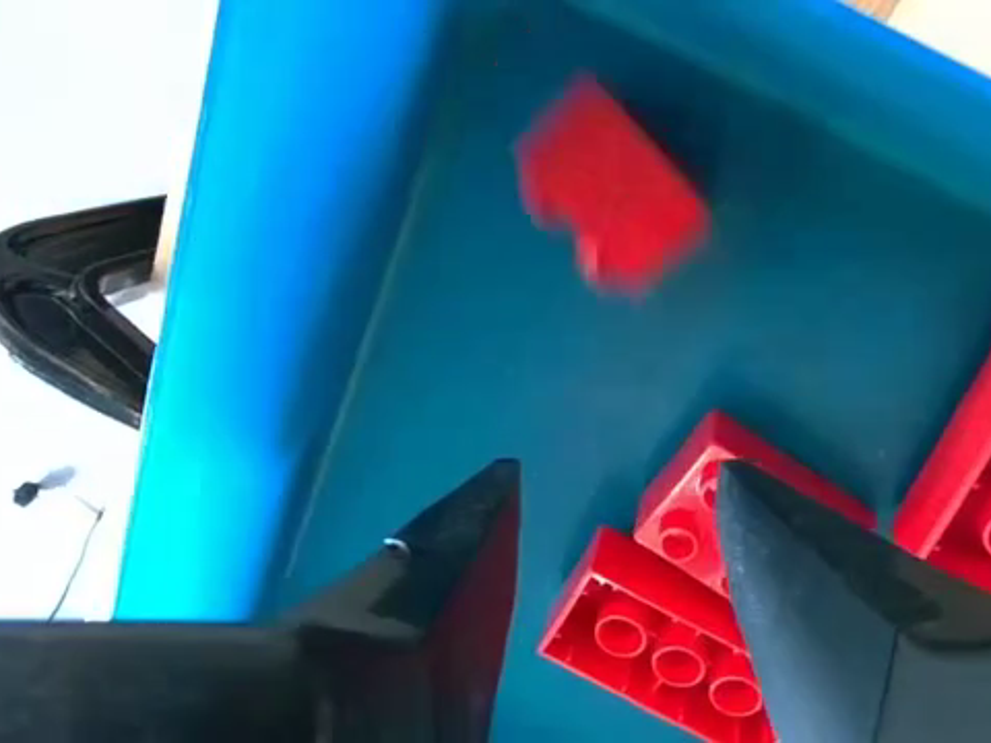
### Suppose a camera move to centre the red studded block @ (676,512) is too small. Which side of centre will the red studded block @ (676,512) still be on, right or left?
right

### In a vertically flipped version of this photo, is the red studded block @ (676,512) on the right or left?
right

